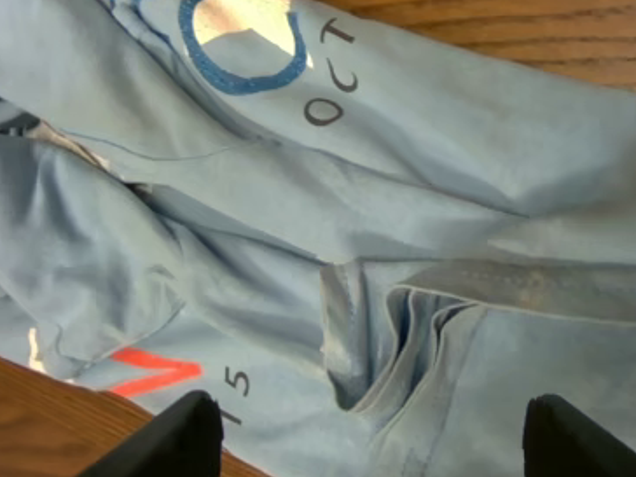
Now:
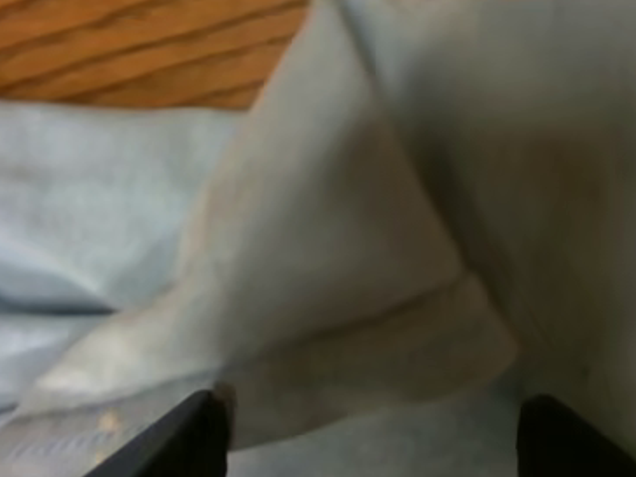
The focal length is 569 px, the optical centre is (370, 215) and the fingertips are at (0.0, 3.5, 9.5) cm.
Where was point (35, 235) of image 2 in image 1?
[490, 148]
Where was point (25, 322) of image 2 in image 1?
[463, 204]
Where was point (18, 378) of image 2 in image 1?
[441, 239]
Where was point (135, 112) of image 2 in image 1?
[585, 83]
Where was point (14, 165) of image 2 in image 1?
[485, 98]
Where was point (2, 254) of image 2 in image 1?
[442, 156]
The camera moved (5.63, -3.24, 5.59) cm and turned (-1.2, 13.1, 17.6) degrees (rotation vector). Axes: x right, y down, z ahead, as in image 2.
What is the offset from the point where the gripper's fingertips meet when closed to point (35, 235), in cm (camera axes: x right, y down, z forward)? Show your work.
Same point in image 1: (490, 148)
Lens distortion: small
With the camera's turn undone = (490, 148) rotated by (1.2, -13.1, -17.6) degrees = (333, 124)
Shift in x = 333 − 35 = 298 px
Pixels from centre = 333 − 370 = -37 px
Depth = (focal length × move right − pixels from centre × move ahead) ÷ shift = (569 × 5.63 − (-37) × 5.59) ÷ 298 = (3203.47 − (-206.83)) ÷ 298 = 3410.3 ÷ 298 = 11.4 cm
Right of the camera = (x − centre x) × depth ÷ focal length = (35 − 370) × 11.4 ÷ 569 = -6.7 cm
Down from the camera = (y − centre y) × depth ÷ focal length = (235 − 215) × 11.4 ÷ 569 = 0.4 cm
Offset = (right, down, depth) − fingertips = (-6.7, 0.4, 11.4) − (0.0, 3.5, 9.5) = (-6.7, -3.1, 1.9) cm
Between the fingers? no
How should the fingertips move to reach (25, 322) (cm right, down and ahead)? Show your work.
Same point in image 1: (463, 204)
Lens distortion: small
With the camera's turn undone = (463, 204) rotated by (1.2, -13.1, -17.6) degrees = (325, 185)
Shift in x = 325 − 25 = 300 px
Pixels from centre = 325 − 370 = -45 px
Depth = (focal length × move right − pixels from centre × move ahead) ÷ shift = (569 × 5.63 − (-45) × 5.59) ÷ 300 = (3203.47 − (-251.55)) ÷ 300 = 3455.02 ÷ 300 = 11.5 cm
Right of the camera = (x − centre x) × depth ÷ focal length = (25 − 370) × 11.5 ÷ 569 = -7.0 cm
Down from the camera = (y − centre y) × depth ÷ focal length = (322 − 215) × 11.5 ÷ 569 = 2.2 cm
Offset = (right, down, depth) − fingertips = (-7.0, 2.2, 11.5) − (0.0, 3.5, 9.5) = (-7.0, -1.3, 2.0) cm
Between the fingers? no
